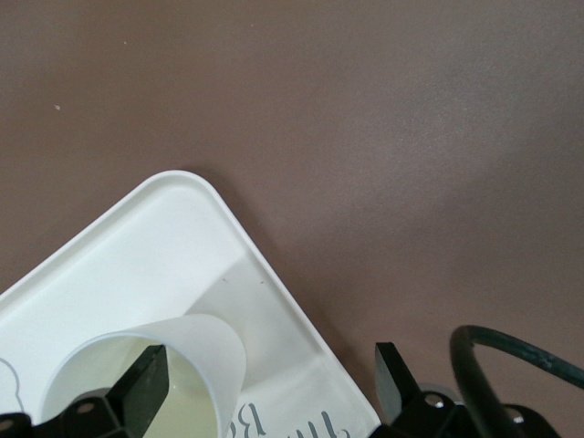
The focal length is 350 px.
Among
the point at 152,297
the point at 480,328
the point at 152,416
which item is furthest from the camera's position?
the point at 152,297

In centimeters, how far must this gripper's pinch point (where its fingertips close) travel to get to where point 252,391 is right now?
7.1

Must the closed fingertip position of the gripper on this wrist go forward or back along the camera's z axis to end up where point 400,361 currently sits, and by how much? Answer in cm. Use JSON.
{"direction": "back", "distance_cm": 3.6}

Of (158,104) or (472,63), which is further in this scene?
(158,104)

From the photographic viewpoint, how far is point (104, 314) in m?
0.23

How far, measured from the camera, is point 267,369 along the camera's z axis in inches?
8.50

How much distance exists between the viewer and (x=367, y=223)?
0.22 m

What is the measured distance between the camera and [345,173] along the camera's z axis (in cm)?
21.9

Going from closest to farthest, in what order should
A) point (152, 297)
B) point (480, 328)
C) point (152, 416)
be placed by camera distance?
point (152, 416)
point (480, 328)
point (152, 297)

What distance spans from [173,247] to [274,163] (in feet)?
0.27

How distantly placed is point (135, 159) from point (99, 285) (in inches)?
3.38

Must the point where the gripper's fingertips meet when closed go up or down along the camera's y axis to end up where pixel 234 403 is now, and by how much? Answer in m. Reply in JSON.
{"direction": "down", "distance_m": 0.032}

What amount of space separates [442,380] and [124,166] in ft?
0.79

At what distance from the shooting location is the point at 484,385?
99 millimetres

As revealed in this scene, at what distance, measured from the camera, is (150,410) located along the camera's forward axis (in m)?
0.13

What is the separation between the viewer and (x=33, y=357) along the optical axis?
23.3cm

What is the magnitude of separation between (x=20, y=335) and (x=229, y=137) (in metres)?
0.19

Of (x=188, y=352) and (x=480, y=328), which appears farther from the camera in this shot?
(x=480, y=328)

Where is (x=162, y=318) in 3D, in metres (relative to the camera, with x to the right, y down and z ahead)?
(-0.084, 0.062, 0.224)

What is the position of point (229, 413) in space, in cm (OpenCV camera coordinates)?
(-3.0, 9.0, 16.4)

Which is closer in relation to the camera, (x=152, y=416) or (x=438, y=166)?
(x=152, y=416)

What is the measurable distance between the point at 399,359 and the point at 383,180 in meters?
0.12

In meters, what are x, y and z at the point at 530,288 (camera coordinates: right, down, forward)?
(0.138, 0.040, 0.204)

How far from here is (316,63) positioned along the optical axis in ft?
0.73

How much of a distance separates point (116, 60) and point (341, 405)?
0.27 metres

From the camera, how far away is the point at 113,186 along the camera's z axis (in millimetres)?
234

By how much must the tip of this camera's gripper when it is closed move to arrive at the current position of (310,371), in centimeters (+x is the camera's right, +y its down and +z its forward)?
(2.1, 3.2, 4.9)
